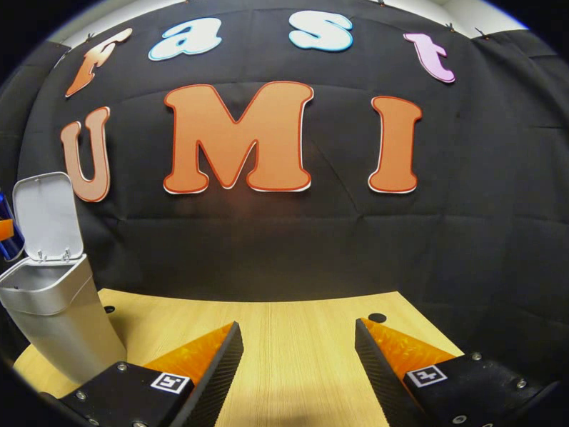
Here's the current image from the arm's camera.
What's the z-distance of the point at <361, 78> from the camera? About 0.497 m.
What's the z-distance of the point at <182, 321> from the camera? About 0.522 m.
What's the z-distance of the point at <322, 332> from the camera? About 0.509 m.
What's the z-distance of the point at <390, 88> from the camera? About 0.506 m.
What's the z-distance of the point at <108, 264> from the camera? About 0.577 m.
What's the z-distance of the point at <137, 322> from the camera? About 0.476 m.
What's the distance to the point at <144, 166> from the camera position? It's 0.520 m away.
